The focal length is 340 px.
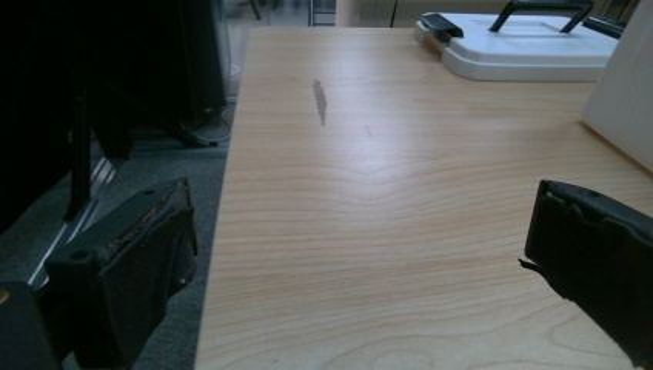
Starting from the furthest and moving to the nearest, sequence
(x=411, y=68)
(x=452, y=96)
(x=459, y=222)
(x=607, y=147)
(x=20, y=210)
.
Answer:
(x=20, y=210)
(x=411, y=68)
(x=452, y=96)
(x=607, y=147)
(x=459, y=222)

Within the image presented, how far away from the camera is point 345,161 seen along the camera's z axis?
23.2 centimetres

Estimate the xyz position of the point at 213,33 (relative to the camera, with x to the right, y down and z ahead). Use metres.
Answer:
(-0.406, -0.544, 1.190)

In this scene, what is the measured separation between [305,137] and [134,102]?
109.3 cm

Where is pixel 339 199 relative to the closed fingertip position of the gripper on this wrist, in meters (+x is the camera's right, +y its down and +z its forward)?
(-0.002, 0.001, 0.087)

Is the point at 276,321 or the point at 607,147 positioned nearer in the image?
the point at 276,321

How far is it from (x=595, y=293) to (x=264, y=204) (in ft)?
0.509

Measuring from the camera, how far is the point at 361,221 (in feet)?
0.616

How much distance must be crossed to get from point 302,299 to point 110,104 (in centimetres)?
128.0

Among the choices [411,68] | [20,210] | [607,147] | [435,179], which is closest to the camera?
[435,179]

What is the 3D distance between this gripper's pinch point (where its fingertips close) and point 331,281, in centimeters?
5.8

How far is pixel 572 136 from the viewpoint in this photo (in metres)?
0.278

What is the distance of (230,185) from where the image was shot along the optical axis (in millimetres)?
205

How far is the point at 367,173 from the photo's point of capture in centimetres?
22.3

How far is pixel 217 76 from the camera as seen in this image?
50.97 inches

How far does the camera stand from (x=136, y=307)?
6.3cm

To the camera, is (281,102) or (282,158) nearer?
(282,158)

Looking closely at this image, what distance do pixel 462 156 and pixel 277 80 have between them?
19.0 cm

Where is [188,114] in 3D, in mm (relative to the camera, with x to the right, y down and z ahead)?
(-537, -274, 1296)

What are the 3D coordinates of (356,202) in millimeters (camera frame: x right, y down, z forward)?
(18, 10, 200)

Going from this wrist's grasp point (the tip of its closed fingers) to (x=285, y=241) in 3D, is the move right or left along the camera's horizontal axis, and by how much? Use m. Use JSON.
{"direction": "left", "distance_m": 0.031}

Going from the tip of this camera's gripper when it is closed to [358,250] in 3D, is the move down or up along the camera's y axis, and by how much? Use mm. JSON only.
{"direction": "down", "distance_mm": 26}

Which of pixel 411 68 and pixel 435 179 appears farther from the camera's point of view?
pixel 411 68

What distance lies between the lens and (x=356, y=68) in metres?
0.370

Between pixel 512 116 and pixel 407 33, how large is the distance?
26.6 centimetres

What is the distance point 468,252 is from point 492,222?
0.031 metres

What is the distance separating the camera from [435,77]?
14.12 inches
